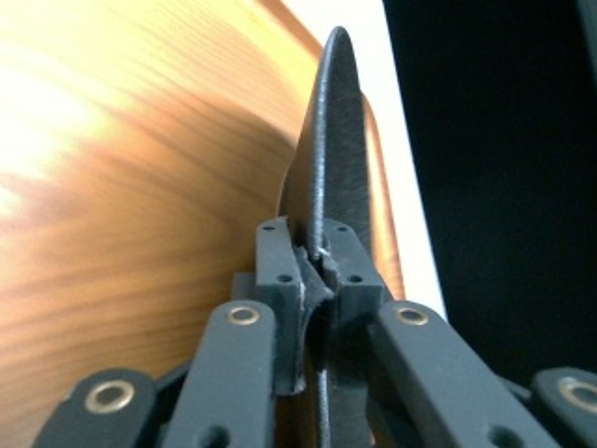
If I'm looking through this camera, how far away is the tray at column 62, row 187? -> 109 mm
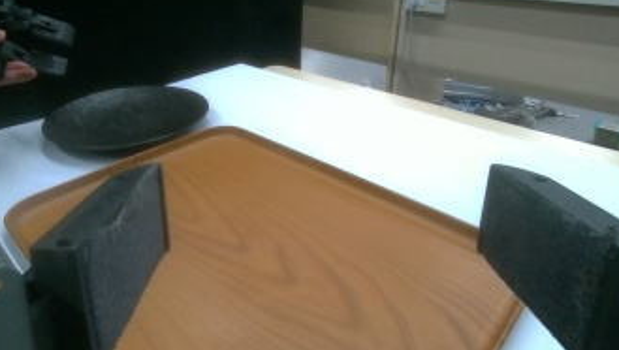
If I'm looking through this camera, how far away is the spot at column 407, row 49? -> 1394 mm
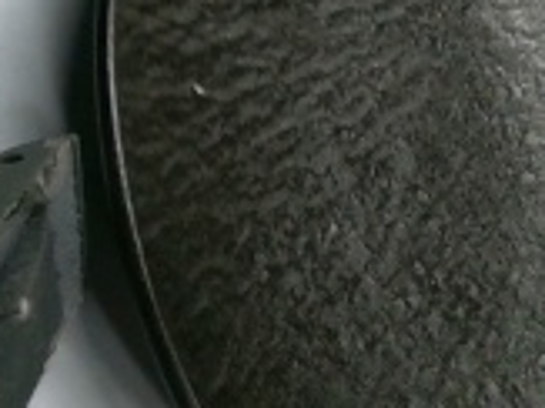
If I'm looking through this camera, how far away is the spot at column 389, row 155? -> 171 mm
